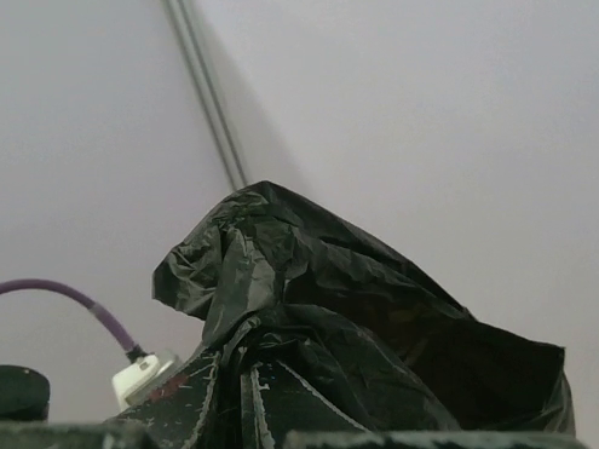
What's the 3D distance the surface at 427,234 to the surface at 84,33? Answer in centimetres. ~56.7 cm
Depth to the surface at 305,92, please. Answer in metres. About 0.755 m.
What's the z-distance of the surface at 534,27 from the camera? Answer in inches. I'd estimate 20.5 in.
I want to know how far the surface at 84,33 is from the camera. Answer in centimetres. Roughly 75.3 cm from the viewpoint.
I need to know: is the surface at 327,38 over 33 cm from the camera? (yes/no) Yes
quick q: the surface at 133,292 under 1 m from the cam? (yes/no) Yes
